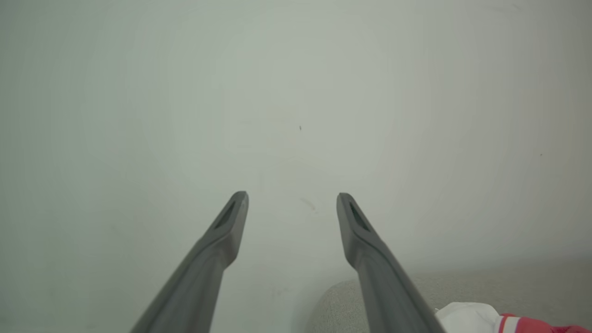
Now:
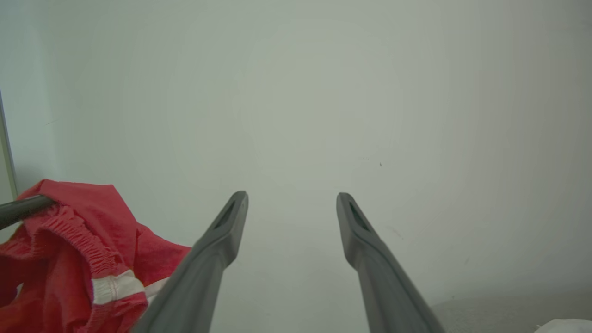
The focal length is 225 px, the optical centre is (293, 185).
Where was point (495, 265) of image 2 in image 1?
[397, 247]
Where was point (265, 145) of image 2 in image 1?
[156, 81]
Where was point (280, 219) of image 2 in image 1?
[171, 181]
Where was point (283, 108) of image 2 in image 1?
[185, 35]
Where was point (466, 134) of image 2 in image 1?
[390, 108]
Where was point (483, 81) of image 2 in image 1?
[416, 52]
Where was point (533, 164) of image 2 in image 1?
[446, 150]
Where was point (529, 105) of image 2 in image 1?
[454, 88]
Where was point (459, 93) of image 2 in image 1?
[391, 60]
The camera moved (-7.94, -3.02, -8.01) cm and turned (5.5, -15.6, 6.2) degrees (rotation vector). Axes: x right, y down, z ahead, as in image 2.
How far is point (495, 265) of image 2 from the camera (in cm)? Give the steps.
Match in image 1: (397, 247)
Lens distortion: too large to triangulate
Estimated depth ≈ 50.4 cm
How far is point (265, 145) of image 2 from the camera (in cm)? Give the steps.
Match in image 1: (156, 81)
Lens distortion: small
With the camera's turn undone = (156, 81) rotated by (-5.5, 15.6, -6.2) degrees = (225, 126)
Shift in x = 225 − 265 = -40 px
Pixels from centre = 225 − 293 = -68 px
Depth = (focal length × move right − pixels from centre × move ahead) / shift = (225 × (-7.94) − (-68) × (-8.01)) / (-40) = (-1786.5 − 544.68) / (-40) = -2331.18 / (-40) = 58.3 cm
